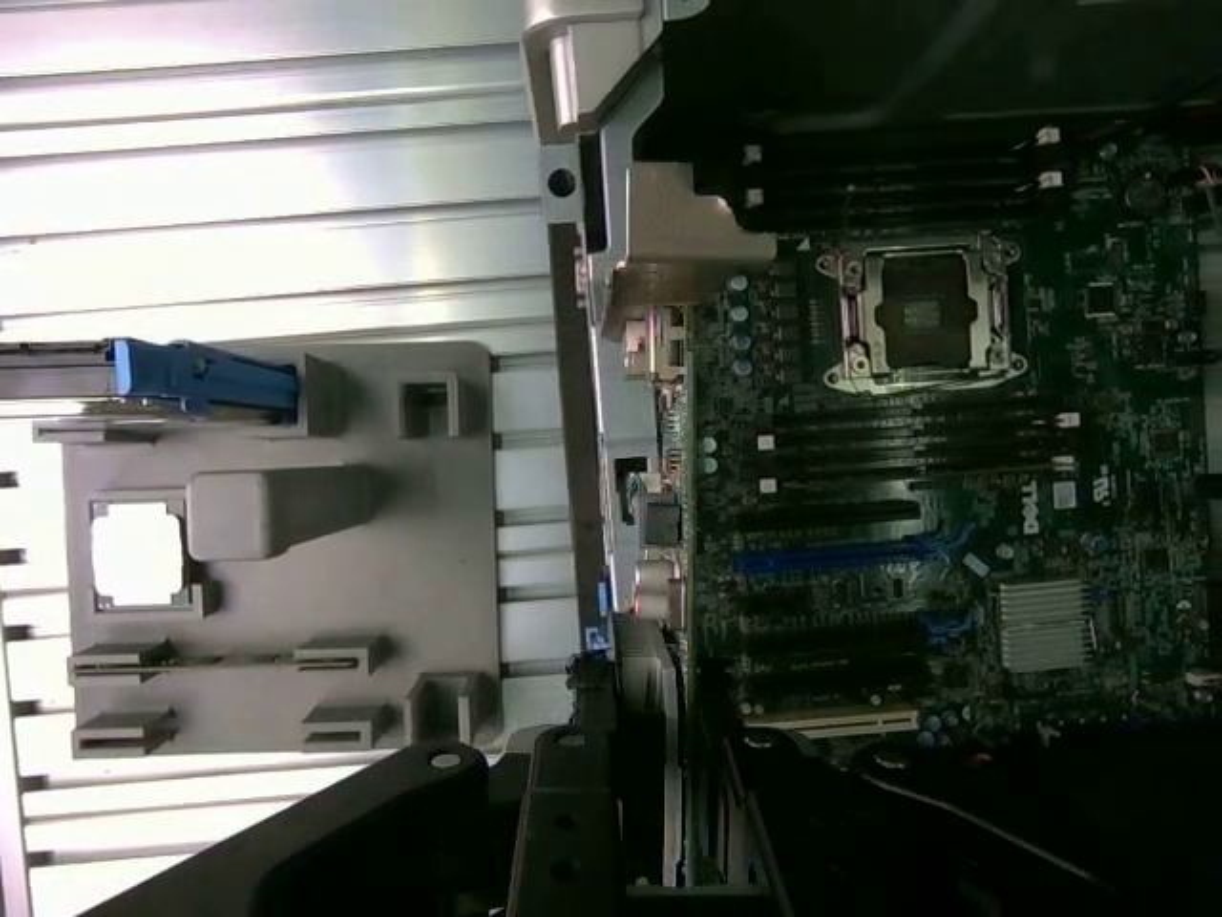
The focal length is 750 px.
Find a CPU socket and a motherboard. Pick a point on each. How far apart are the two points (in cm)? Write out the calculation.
CPU socket: pixel (923, 304), depth ≈ 36.7 cm
Motherboard: pixel (940, 428), depth ≈ 37.0 cm
Offset across the image ≈ 6.1 cm
Depth offset = 37.0 − 36.7 = 0.3 cm
Distance = √(offset across the image² + depth offset²) = √(6.1² + 0.3²) = 6.1 cm
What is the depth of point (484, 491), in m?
0.384
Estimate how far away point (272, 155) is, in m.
0.382
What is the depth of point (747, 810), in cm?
9.2
